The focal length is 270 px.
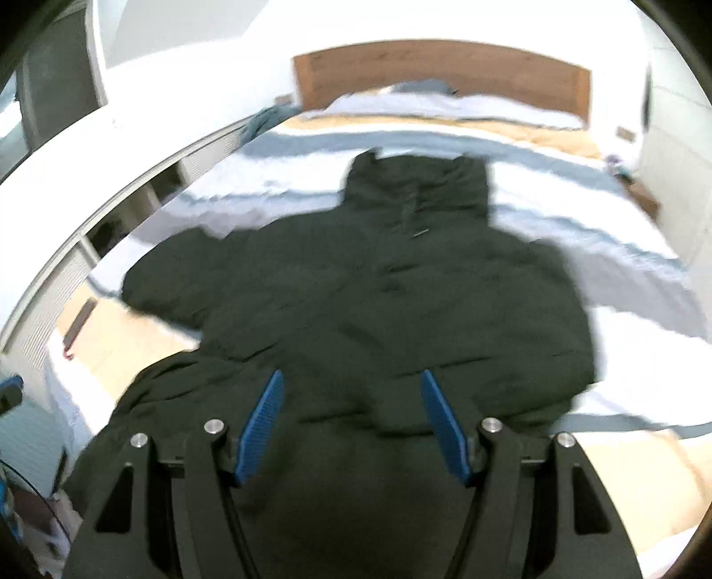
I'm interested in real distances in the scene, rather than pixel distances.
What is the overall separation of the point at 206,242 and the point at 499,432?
1.634 feet

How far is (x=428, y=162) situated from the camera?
47.0 cm

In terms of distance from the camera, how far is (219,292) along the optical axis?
1.167ft

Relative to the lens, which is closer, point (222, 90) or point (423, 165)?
point (423, 165)

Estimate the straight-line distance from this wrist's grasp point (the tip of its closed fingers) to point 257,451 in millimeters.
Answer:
65

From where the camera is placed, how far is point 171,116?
110.3 centimetres

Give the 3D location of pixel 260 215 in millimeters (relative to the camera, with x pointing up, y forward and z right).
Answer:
(191, 580, -209)

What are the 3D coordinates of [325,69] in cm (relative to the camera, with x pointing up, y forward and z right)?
(146.1, 127.8, -17.5)

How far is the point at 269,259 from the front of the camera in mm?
391

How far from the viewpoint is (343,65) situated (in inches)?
48.35

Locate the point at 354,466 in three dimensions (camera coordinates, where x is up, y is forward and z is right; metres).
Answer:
(-0.119, 0.170, 0.002)

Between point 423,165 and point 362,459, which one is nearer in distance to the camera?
point 362,459

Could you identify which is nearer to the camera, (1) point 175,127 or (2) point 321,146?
(2) point 321,146

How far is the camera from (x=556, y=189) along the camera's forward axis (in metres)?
0.539

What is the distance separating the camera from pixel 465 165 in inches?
16.60

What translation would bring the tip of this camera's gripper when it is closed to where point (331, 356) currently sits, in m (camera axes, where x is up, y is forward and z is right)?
(-0.017, 0.126, -0.021)

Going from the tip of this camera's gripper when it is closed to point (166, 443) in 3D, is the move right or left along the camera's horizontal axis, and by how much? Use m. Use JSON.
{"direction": "left", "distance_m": 0.060}

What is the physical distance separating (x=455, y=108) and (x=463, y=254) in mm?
1147

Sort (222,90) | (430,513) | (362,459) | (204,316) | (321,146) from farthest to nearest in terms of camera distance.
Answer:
1. (222,90)
2. (321,146)
3. (204,316)
4. (362,459)
5. (430,513)

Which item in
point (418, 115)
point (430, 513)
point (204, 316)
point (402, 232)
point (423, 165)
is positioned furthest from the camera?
point (418, 115)

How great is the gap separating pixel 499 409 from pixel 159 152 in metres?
1.850

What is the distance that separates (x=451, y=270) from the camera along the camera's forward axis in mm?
327

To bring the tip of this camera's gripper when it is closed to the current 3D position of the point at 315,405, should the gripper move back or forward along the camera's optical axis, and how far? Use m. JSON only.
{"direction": "forward", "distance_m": 0.084}

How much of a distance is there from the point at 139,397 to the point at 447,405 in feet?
1.070

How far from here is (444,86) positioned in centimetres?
110.1

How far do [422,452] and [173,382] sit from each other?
0.257m

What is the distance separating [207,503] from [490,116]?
1414 millimetres
